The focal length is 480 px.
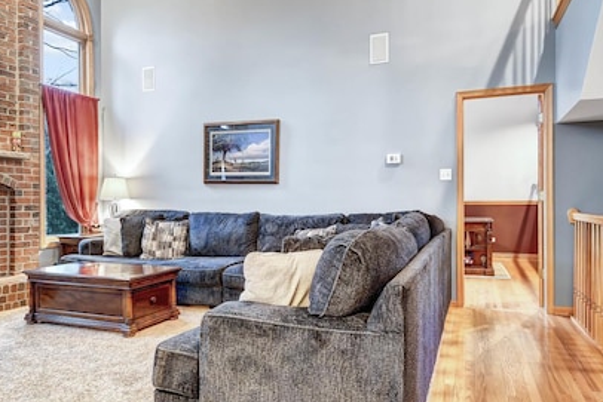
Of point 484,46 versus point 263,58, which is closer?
point 484,46

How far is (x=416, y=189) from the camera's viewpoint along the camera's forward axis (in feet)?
14.7

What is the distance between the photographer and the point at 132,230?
4.85 m

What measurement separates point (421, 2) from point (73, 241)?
426 cm

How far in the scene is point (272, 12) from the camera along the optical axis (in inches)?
197

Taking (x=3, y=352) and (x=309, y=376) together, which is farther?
(x=3, y=352)

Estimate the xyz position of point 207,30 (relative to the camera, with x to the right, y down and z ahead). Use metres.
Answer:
(-1.06, -1.93, 5.31)

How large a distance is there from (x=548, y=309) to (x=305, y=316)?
3.18m

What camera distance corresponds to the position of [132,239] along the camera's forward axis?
4.82 meters

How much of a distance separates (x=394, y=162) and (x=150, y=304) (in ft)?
8.20

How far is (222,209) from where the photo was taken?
5.29m

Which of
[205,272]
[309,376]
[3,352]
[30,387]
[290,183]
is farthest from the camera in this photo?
[290,183]

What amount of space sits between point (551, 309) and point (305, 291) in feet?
9.98

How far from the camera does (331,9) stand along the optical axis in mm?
4760

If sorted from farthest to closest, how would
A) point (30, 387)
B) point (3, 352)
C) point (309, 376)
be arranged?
point (3, 352)
point (30, 387)
point (309, 376)

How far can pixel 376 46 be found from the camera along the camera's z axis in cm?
459

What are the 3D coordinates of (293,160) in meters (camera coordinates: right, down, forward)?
(-0.08, -0.42, 4.94)

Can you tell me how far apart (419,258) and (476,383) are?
96 centimetres

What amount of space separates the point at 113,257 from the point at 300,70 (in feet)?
8.66

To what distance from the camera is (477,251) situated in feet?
19.3

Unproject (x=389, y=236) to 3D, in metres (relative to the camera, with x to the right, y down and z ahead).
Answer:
(0.37, 0.15, 2.01)

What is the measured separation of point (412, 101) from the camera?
177 inches

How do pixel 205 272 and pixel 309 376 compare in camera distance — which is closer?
pixel 309 376
